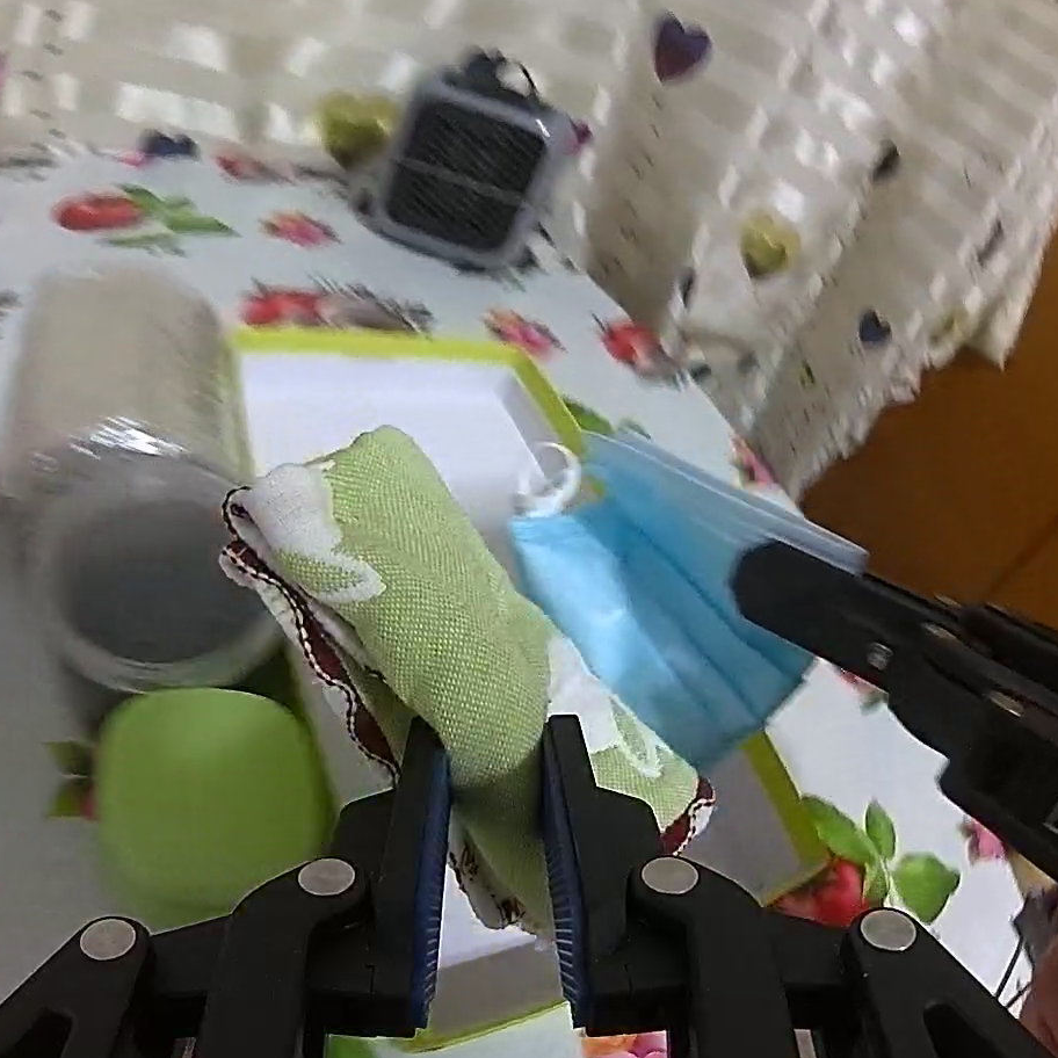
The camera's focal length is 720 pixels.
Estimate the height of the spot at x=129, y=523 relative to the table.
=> 6.0cm
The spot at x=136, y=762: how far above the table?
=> 6.0cm
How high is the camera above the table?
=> 20.5cm
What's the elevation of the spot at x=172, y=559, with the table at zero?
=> 5.8cm
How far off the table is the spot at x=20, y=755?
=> 0.0cm
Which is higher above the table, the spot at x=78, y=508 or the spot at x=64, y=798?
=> the spot at x=78, y=508
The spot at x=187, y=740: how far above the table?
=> 6.1cm
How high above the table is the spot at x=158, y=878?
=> 5.7cm
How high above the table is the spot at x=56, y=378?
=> 6.1cm
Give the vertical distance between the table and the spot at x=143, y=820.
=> 5.9cm
